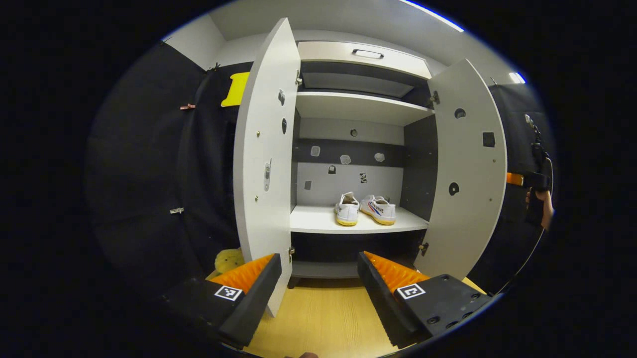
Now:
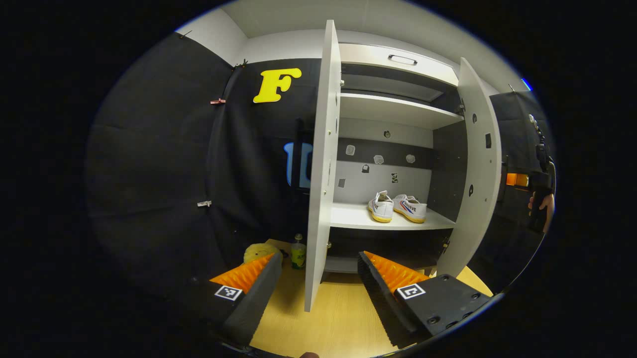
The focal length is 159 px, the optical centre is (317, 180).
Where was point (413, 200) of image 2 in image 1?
[381, 200]
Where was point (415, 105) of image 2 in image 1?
[383, 101]
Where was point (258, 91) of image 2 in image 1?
[226, 95]
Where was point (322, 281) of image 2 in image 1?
[292, 286]
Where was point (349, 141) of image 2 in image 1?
[313, 142]
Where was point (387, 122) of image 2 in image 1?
[354, 120]
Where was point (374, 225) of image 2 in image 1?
[339, 229]
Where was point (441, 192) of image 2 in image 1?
[413, 191]
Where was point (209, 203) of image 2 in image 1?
[181, 210]
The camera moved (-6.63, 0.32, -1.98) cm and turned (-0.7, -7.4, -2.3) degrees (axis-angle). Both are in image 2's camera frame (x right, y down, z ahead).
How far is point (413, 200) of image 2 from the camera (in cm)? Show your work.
Match in image 1: (381, 200)
Lens distortion: too large to triangulate
Depth ≈ 51.5 cm
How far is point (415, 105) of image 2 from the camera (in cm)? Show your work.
Match in image 1: (383, 101)
Lens distortion: too large to triangulate
Depth ≈ 39.1 cm
